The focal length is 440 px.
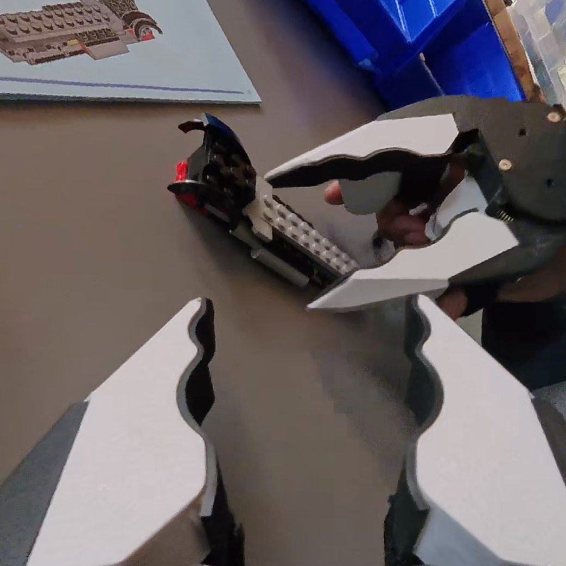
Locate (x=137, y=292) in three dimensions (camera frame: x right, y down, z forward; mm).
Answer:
(-49, 5, 155)

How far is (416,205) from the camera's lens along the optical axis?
27.4 cm

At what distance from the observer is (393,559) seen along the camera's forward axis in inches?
7.41

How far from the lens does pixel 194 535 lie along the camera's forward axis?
65mm

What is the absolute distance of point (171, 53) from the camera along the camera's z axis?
227 millimetres

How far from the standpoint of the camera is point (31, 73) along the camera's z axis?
162 millimetres

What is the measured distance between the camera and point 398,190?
0.849ft

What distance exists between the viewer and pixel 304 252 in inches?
8.52

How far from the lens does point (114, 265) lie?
0.503 ft

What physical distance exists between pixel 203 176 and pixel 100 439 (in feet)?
0.391

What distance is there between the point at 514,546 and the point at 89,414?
3.13 inches

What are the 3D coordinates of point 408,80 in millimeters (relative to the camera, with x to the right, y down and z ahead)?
(121, -184, 436)

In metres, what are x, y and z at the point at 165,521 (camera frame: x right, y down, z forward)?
(-0.018, 0.037, 0.064)

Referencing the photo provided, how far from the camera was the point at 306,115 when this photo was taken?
1.047 feet
